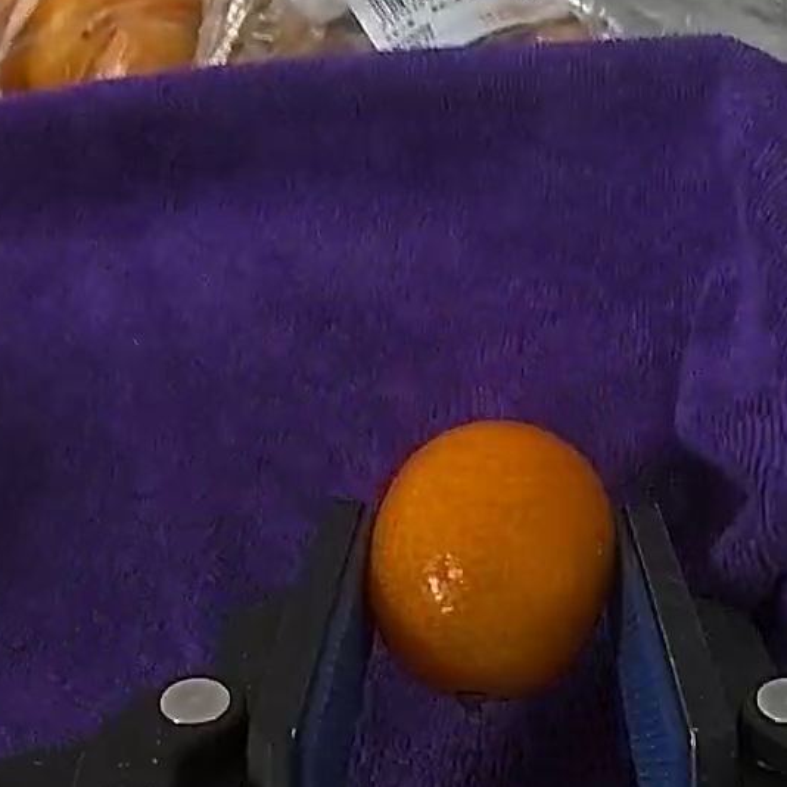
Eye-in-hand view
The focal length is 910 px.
Query: Someone sees this photo directly on a screen. Which half, left or right, should they look at to find the part of the purple fleece towel at (12, 389)?
Result: left
Query: If you covered the left half of this photo with your hand, would most of the purple fleece towel at (12, 389) still be visible?
Result: no
